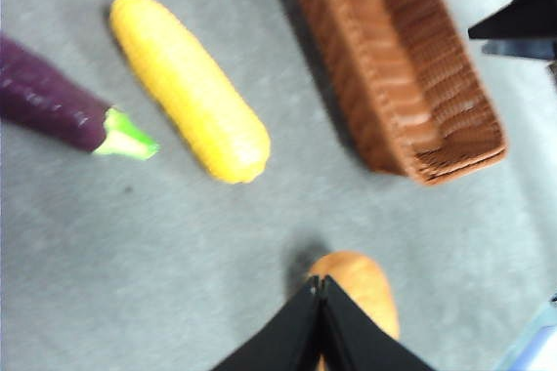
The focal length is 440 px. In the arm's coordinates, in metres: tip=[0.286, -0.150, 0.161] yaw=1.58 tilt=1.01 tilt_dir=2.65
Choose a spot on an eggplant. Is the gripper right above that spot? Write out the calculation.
Eggplant: pixel (40, 100)
Going straight down, the gripper lands at: (152, 355)
Error right in the picture ≈ -0.085 m
Error up in the picture ≈ 0.107 m
Picture right, in the arm's axes = (cos(yaw), sin(yaw)) = (cos(1.58), sin(1.58)) = (-0.009, 1.000)
Picture up, in the arm's axes = (-sin(yaw), cos(yaw)) = (-1.000, -0.009)
Move = error right × picture right + error up × picture up = -0.085 × (-0.009, 1.000) + 0.107 × (-1.000, -0.009) = (-0.106, -0.086) m
Target = tip + move = (0.286, -0.150) + (-0.106, -0.086) = (0.180, -0.236) m
Distance to move = √((-0.106)² + (-0.086)²) = 0.136 m
Lined up (within 0.02 m)? 0.136 ≥ 0.02, so no
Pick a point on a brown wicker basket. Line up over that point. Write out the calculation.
Brown wicker basket: pixel (417, 109)
Going straight down, the gripper lands at: (152, 355)
Error right in the picture ≈ 0.242 m
Error up in the picture ≈ 0.279 m
Picture right, in the arm's axes = (cos(yaw), sin(yaw)) = (cos(1.58), sin(1.58)) = (-0.009, 1.000)
Picture up, in the arm's axes = (-sin(yaw), cos(yaw)) = (-1.000, -0.009)
Move = error right × picture right + error up × picture up = 0.242 × (-0.009, 1.000) + 0.279 × (-1.000, -0.009) = (-0.281, 0.239) m
Target = tip + move = (0.286, -0.150) + (-0.281, 0.239) = (0.005, 0.089) m
Distance to move = √((-0.281)² + 0.239²) = 0.369 m
Lined up before the move (within 0.02 m)? 0.369 ≥ 0.02, so no
